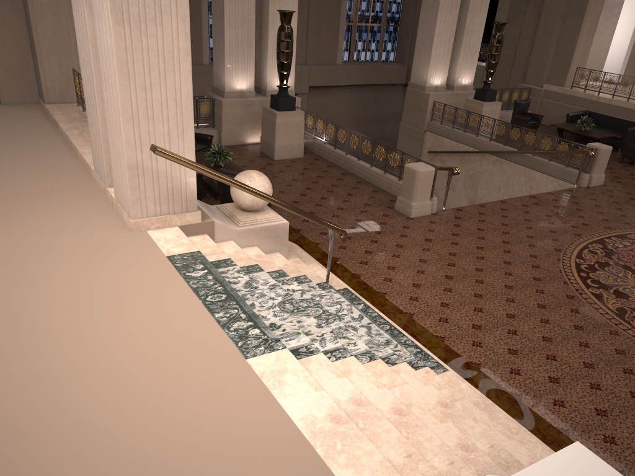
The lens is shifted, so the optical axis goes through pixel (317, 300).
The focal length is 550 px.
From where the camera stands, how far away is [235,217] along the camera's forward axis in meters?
6.44

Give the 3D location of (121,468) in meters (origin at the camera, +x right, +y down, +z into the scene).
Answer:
(-1.06, 0.91, 2.94)

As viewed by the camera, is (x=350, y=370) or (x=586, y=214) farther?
(x=586, y=214)

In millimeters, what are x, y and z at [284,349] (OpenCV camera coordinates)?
(-238, 360, 4000)

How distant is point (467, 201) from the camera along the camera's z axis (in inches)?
559

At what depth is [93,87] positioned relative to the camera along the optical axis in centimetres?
580

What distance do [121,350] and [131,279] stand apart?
1064 millimetres

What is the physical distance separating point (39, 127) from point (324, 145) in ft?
18.4

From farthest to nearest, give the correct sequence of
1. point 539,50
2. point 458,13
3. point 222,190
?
1. point 539,50
2. point 458,13
3. point 222,190

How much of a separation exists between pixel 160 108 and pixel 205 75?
14.0 m

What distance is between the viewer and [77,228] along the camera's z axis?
5.56 meters

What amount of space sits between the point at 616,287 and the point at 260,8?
931cm

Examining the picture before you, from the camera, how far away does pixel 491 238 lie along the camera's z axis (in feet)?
28.4

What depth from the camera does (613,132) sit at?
14558mm

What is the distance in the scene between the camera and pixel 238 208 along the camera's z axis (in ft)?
21.8

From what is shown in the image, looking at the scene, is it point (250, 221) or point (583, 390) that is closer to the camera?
point (583, 390)

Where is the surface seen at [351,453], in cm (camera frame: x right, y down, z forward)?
(20, 88, 316)

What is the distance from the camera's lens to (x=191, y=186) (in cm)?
570

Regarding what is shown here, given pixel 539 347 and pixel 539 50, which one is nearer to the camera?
pixel 539 347

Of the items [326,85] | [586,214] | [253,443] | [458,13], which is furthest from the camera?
[326,85]

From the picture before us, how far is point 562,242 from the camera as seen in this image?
874 centimetres

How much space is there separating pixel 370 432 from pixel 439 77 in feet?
44.5

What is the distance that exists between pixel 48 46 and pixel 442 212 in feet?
24.0
